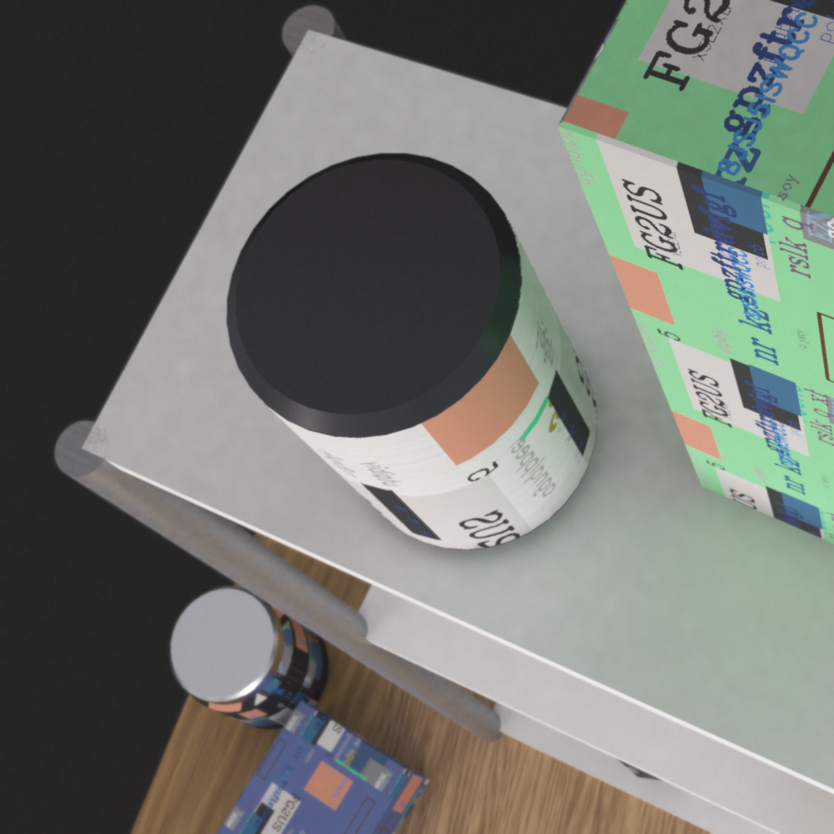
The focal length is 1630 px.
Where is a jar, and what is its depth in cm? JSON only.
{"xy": [247, 657], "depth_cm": 98.6}
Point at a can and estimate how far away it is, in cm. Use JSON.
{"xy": [414, 349], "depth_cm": 37.7}
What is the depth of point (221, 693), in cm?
98.3
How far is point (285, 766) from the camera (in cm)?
100.8
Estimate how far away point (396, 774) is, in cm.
98.7
